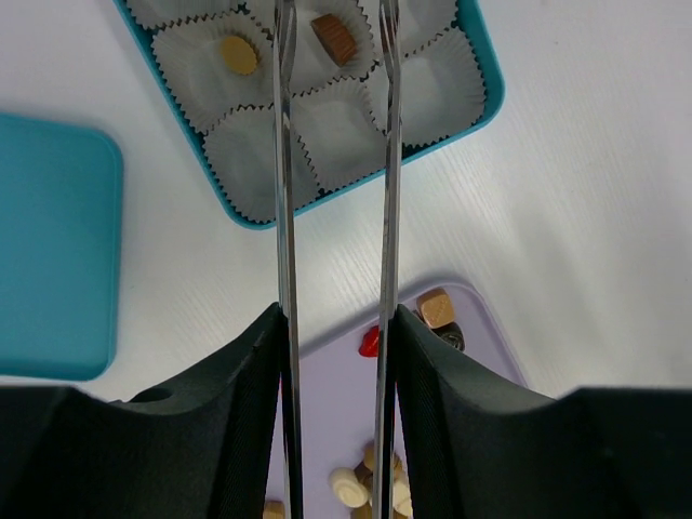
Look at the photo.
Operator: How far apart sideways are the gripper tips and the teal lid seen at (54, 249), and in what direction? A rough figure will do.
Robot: 21 cm to the left
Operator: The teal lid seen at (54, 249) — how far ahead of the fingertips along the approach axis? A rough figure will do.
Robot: 12 cm
